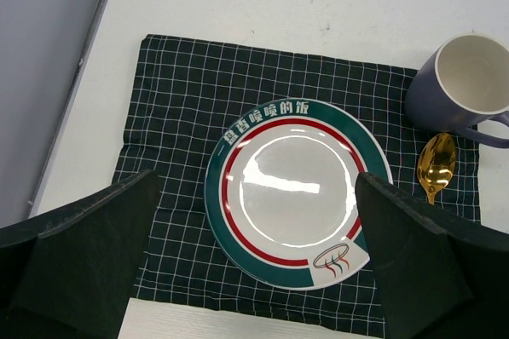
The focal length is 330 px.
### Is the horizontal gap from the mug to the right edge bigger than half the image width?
No

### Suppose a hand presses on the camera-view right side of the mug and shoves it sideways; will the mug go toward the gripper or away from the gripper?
Toward the gripper

